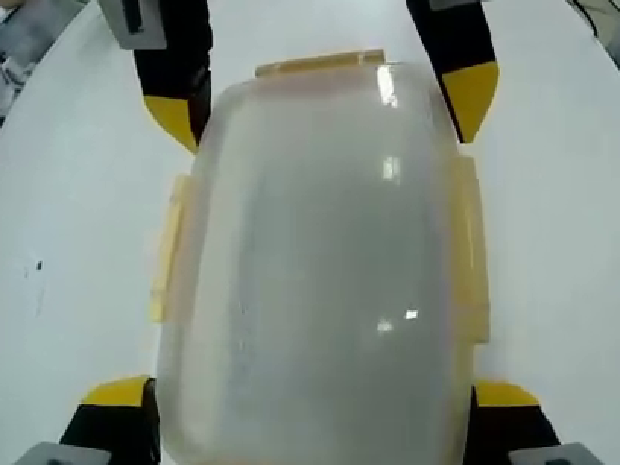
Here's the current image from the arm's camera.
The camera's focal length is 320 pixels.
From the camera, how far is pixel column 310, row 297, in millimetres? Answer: 126 millimetres.
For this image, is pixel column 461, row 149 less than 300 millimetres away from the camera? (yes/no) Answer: Yes.
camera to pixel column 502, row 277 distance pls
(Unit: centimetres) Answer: 14.9 centimetres.
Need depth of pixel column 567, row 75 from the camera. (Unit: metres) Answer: 0.175 metres.
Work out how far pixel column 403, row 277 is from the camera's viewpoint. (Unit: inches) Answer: 4.7 inches.
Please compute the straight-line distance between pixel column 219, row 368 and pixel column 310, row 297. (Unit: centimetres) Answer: 4.9 centimetres.
